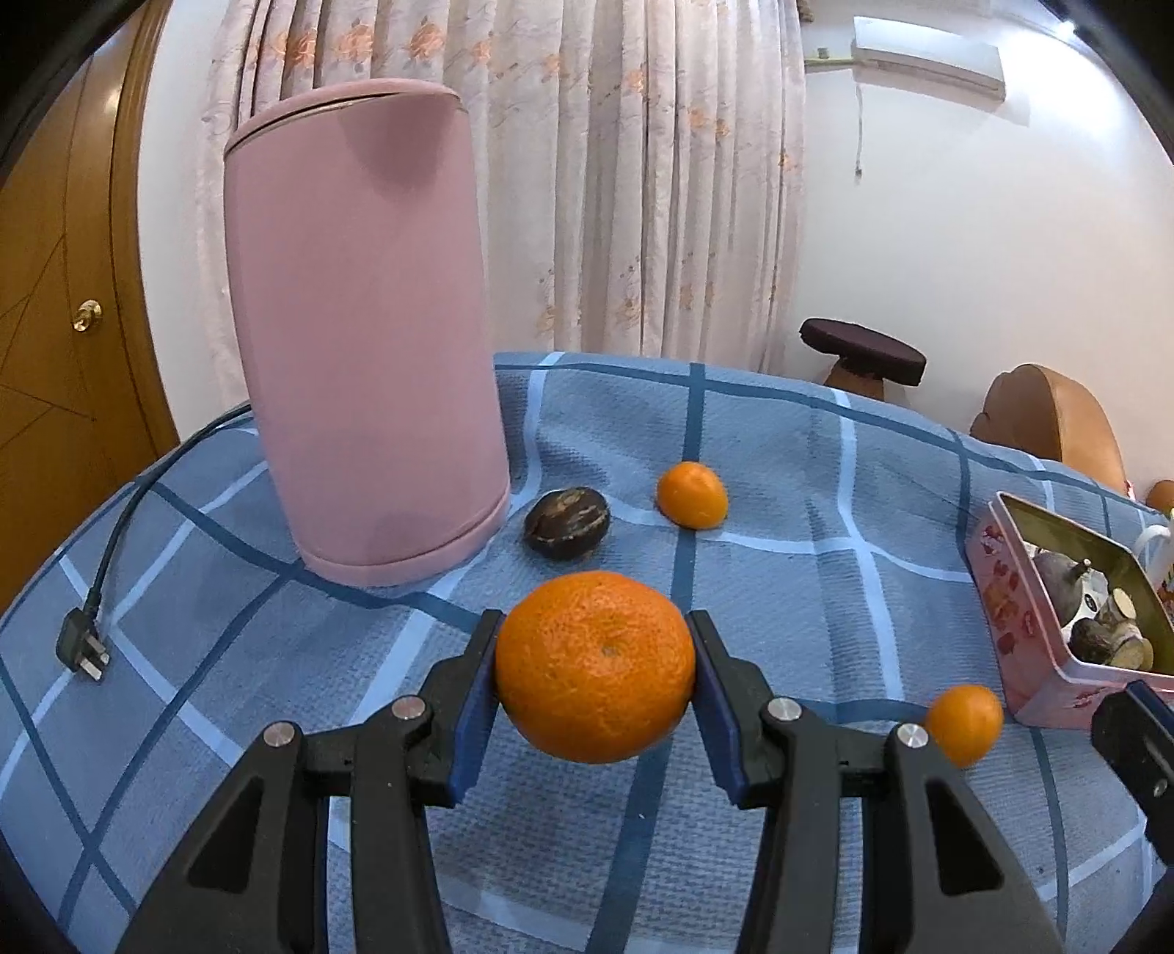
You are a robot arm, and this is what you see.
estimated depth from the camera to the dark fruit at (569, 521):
9 inches
